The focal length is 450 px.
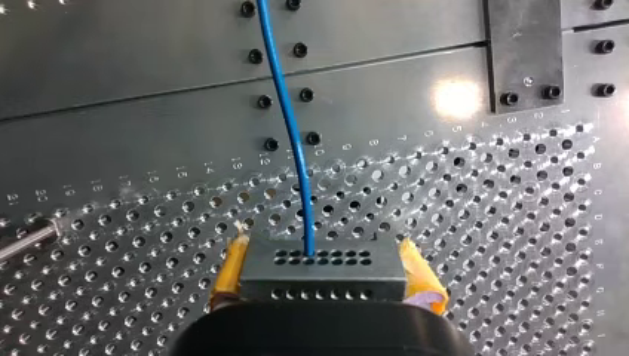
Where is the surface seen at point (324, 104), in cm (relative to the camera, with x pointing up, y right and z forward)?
(6.1, 0.5, 31.5)

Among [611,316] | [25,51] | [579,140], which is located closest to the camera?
[25,51]

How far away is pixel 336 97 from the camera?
314 mm

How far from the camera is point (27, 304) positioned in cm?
33.2

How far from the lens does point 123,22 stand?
0.979 feet

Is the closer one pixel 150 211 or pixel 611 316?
pixel 150 211

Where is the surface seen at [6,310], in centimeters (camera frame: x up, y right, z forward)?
(-9.0, -23.1, 33.3)

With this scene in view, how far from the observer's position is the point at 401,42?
0.309 m

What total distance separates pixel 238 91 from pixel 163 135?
0.061 m

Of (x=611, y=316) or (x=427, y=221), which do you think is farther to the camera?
(x=611, y=316)

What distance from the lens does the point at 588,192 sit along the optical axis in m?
0.337

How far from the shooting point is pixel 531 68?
0.312 meters

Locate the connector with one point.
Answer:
[322, 266]

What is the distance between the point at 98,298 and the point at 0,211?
0.092m

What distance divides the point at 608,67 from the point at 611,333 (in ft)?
0.687

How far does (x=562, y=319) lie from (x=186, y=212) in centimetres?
30.5

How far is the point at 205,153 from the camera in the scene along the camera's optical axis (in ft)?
1.044

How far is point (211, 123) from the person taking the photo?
314mm
